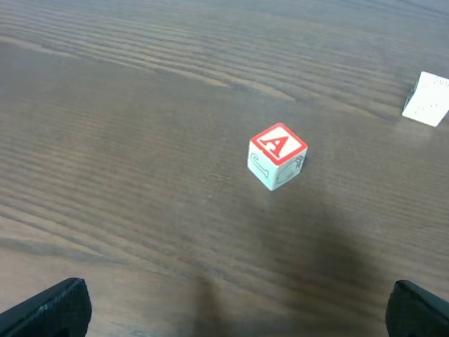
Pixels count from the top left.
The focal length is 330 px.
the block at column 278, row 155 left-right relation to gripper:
right
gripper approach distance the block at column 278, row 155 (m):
0.133
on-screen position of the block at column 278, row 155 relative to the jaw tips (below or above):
above
